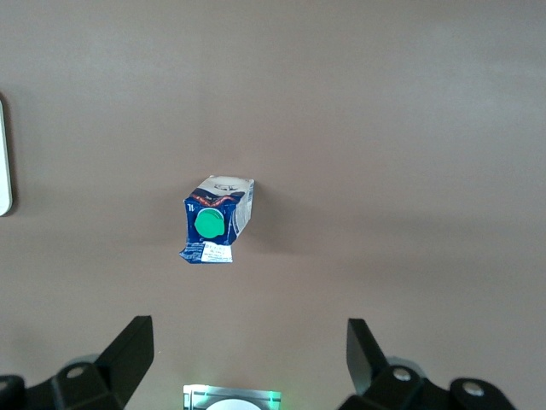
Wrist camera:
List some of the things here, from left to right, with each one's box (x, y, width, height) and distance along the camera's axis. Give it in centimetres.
- white plastic object: [0, 102, 12, 113]; 55.4 cm
- blue milk carton: [180, 176, 74, 87]; 36.9 cm

